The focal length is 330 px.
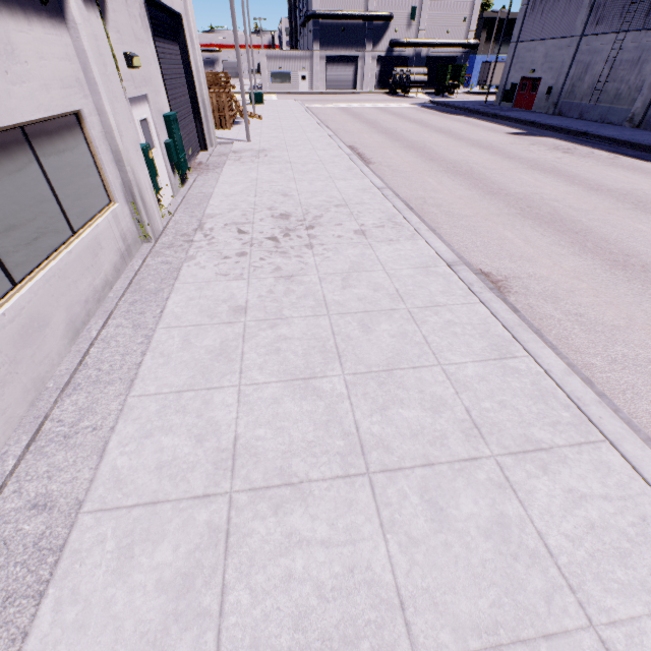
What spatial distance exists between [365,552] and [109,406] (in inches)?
126

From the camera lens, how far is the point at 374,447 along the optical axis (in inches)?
128

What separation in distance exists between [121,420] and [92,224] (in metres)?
3.62

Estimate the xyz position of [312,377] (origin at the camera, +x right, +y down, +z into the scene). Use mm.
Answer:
(-155, 637, 3959)

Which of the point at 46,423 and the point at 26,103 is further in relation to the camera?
the point at 26,103

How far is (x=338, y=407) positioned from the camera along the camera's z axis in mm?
3617

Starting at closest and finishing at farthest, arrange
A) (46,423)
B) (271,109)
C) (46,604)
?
(46,604) → (46,423) → (271,109)

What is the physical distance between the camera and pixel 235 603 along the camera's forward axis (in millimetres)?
2289

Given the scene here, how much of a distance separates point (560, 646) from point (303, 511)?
191 centimetres

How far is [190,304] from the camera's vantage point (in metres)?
5.16

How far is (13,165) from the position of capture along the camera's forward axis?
12.8 feet

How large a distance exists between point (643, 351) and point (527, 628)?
448 cm

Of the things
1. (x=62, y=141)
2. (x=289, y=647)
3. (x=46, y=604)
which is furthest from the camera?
(x=62, y=141)

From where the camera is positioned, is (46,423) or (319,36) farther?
(319,36)

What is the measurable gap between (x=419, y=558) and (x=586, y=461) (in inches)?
77.2

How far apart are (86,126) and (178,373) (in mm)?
4635

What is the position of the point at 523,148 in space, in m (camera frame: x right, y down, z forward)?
(10.29, -9.23, 16.92)

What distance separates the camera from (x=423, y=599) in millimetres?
2314

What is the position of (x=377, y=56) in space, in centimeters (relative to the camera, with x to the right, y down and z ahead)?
(814, -4179, 5056)

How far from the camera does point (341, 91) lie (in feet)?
171

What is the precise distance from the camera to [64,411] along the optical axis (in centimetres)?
373

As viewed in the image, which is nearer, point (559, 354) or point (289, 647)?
point (289, 647)

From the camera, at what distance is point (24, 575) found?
2.53 meters
